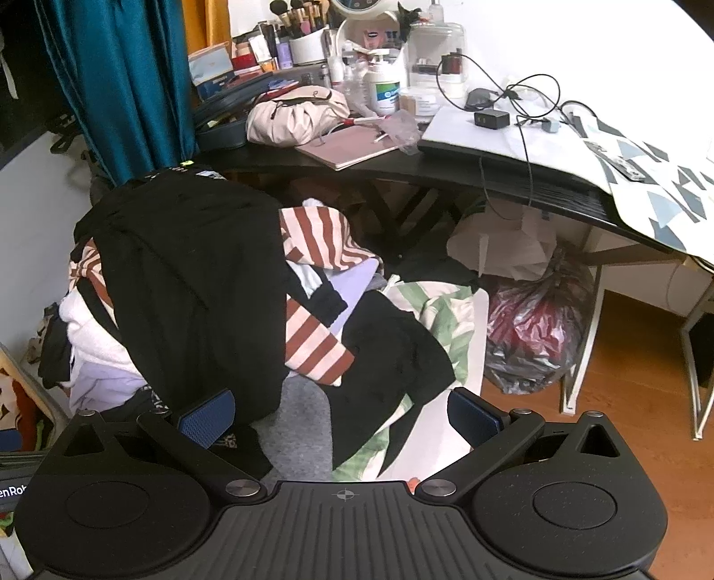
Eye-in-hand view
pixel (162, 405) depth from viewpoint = 44.2cm
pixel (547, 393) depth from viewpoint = 95.4cm
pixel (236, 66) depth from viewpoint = 75.2cm
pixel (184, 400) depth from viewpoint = 37.5cm
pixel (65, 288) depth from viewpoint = 161.8cm
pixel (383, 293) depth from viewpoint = 52.5cm
